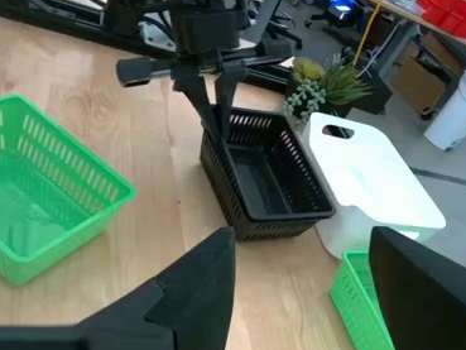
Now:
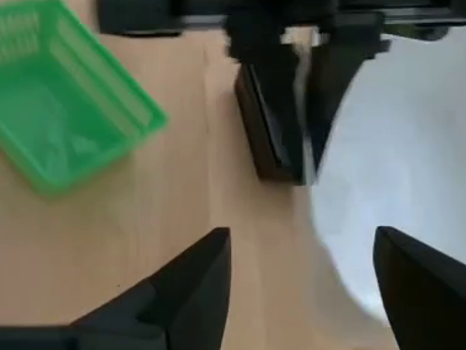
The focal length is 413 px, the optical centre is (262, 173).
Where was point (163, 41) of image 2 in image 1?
[128, 127]
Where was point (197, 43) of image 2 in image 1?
[161, 126]
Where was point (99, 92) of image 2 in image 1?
[66, 178]
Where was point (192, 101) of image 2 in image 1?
[161, 178]
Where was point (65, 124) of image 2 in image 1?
[34, 212]
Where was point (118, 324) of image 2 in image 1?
on the gripper
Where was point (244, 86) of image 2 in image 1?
[209, 156]
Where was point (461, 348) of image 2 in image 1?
on the gripper
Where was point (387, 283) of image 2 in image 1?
on the gripper
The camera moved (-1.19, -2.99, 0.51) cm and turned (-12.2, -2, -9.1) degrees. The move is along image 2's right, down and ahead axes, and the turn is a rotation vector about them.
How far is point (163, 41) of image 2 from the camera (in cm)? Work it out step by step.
Same point in image 1: (128, 127)
Lens distortion: small
With the camera's turn undone = (128, 127) rotated by (12.2, 2, 9.1) degrees = (154, 15)
Disparity in y = 15 - 41 = -26 px
Pixels from centre = 15 - 173 = -158 px
Depth = (focal length * move down - pixels from centre * move ahead) / disparity = (413 * (-2.99) - (-158) * 0.51) / (-26) = (-1234.87 - (-80.58)) / (-26) = -1154.29 / (-26) = 44.4 cm
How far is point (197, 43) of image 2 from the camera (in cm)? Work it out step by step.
Same point in image 1: (161, 126)
Lens distortion: small
With the camera's turn undone = (161, 126) rotated by (12.2, 2, 9.1) degrees = (188, 19)
Disparity in y = 19 - 43 = -24 px
Pixels from centre = 19 - 173 = -154 px
Depth = (focal length * move down - pixels from centre * move ahead) / disparity = (413 * (-2.99) - (-154) * 0.51) / (-24) = (-1234.87 - (-78.54)) / (-24) = -1156.33 / (-24) = 48.2 cm
